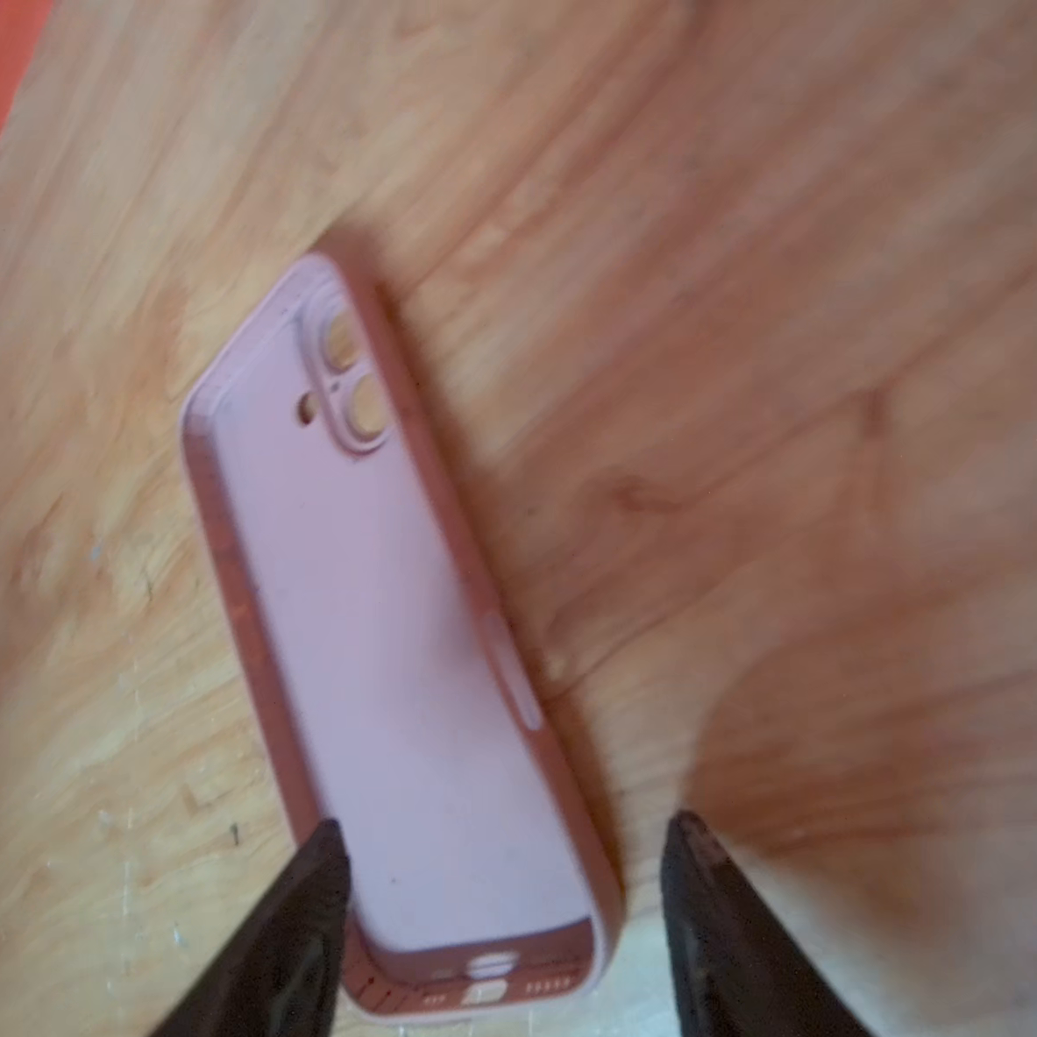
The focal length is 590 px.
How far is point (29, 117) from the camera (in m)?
0.23
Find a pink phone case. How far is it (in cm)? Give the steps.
Position in the image: (408, 735)
Opposite edges: (235, 334), (508, 1005)
Span in pixels = √((508 − 235)² + (1005 − 334)²) = 724 px
True span ≈ 15.7 cm
Depth = focal length × true span / span in pixels = 590 × 15.7 / 724 = 12.8 cm
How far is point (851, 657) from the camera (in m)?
0.09
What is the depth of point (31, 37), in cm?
24.8
